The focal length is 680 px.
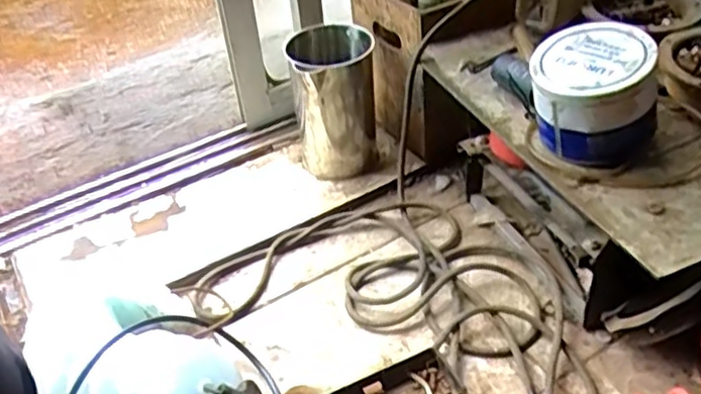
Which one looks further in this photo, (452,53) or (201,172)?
(201,172)

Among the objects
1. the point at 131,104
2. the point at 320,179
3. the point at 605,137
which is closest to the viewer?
the point at 605,137

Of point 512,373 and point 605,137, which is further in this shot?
point 512,373

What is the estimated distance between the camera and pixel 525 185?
856 mm

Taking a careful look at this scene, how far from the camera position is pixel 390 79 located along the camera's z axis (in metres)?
1.077

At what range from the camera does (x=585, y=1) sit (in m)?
0.919

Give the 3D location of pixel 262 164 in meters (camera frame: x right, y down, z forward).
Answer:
(-0.146, -0.054, 1.120)

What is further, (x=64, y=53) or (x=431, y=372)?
(x=64, y=53)

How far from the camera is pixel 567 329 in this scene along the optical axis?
83.0 centimetres

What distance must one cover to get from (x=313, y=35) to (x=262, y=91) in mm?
156

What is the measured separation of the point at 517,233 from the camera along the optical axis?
95.2 cm

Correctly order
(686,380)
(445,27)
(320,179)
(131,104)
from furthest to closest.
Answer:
(131,104) > (320,179) > (445,27) > (686,380)

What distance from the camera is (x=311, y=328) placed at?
2.808 ft

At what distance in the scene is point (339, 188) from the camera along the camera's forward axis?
1.059 meters

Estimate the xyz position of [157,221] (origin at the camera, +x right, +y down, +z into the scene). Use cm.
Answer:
(-29.1, 3.7, 101.6)

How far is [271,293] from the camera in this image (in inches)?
35.69

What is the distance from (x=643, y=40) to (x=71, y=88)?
0.946 metres

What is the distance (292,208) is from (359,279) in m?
0.170

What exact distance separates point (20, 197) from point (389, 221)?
1.949ft

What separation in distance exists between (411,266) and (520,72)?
0.962 feet

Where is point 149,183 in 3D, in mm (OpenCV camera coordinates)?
(-317, -22, 1070)

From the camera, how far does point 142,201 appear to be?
3.385ft

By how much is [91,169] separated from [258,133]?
280mm
